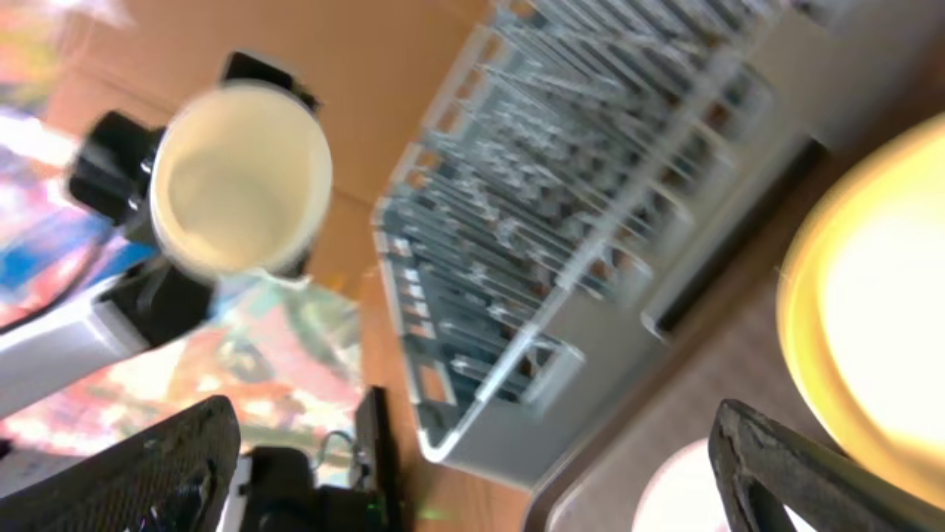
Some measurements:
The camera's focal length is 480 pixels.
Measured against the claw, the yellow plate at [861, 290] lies right.
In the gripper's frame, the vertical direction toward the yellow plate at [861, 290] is down.
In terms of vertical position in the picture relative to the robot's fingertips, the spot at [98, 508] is further down.
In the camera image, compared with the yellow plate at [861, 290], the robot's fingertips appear lower.
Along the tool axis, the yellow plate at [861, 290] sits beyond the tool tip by 143 millimeters.
